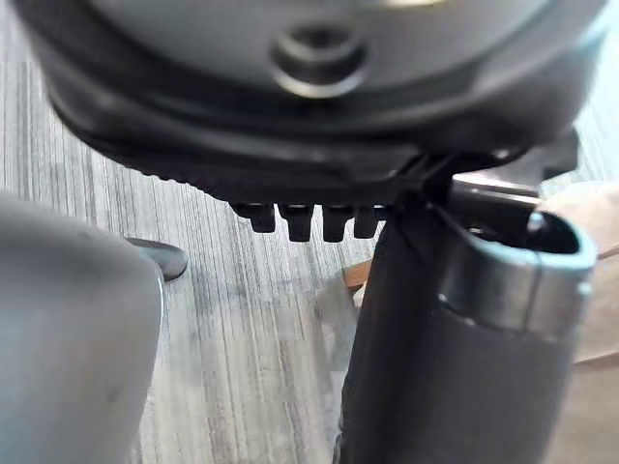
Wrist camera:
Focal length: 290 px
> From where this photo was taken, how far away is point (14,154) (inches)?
Roughly 19.7 inches
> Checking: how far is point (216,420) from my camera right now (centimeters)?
Roughly 55.7 centimeters
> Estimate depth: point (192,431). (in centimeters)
Roughly 54.1 centimeters
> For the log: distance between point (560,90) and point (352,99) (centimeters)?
Roughly 3.3 centimeters
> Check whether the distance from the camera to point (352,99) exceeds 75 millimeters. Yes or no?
No
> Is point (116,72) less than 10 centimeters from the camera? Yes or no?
Yes
